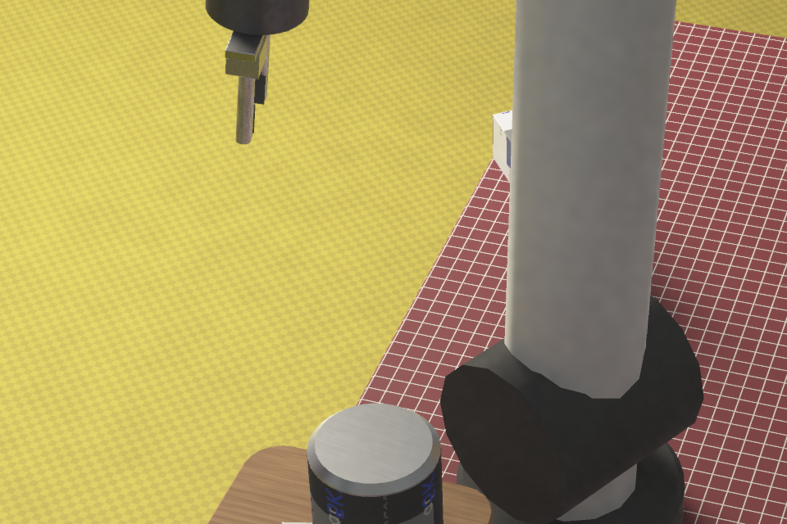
Q1. depth of the spot at pixel (749,15)
Answer in metres.
A1. 3.56 m

Q2. What's the range from the camera to the spot at pixel (408,137) (metres)?
A2. 3.33 m

Q3. I'd like the distance from the camera to the spot at pixel (272,8). Answer in metres.
A3. 1.35 m

Q4. The spot at pixel (550,395) is how far from the camera (metres)?
A4. 1.24 m

